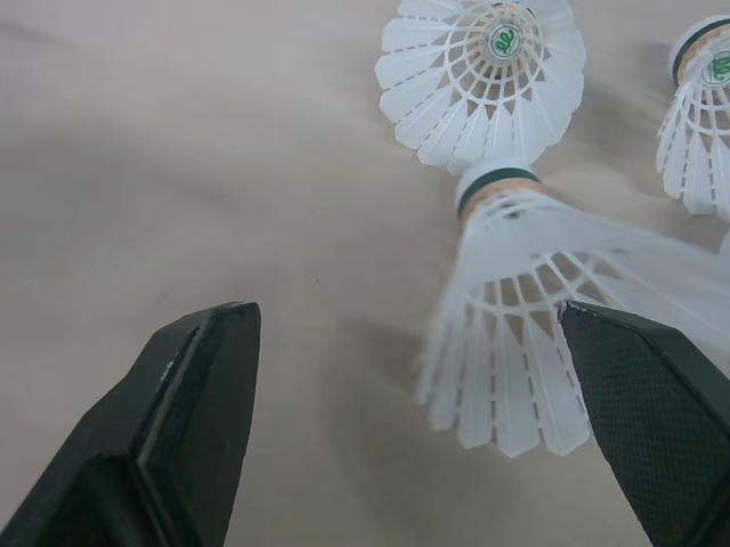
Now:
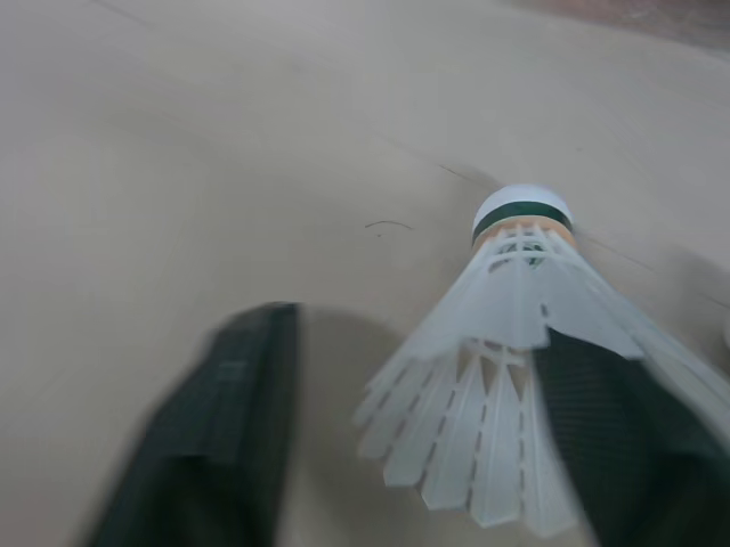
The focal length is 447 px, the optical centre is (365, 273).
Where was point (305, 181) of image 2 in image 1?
[364, 40]
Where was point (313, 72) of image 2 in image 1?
out of view
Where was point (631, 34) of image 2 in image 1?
out of view
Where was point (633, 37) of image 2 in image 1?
out of view
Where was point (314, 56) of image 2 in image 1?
out of view
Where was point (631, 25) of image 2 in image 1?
out of view
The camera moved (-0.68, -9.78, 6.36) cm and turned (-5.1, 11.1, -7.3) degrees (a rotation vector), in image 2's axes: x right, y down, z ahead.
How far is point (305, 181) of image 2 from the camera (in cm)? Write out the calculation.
In image 1: (364, 40)
Lens distortion: small
Without the rotation = (364, 40) rotated by (5.1, -11.1, 7.3) degrees = (309, -21)
Parallax in y = -21 − 181 = -202 px
Pixels from centre = -21 − 273 = -294 px
Depth = (focal length × move down − pixels from centre × move ahead) / parallax = (447 × (-9.78) − (-294) × 6.36) / (-202) = (-4371.66 − (-1869.84)) / (-202) = -2501.82 / (-202) = 12.4 cm
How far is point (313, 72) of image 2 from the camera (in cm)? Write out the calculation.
In image 1: out of view, so can't triangulate
Estimated depth ≈ 14.5 cm
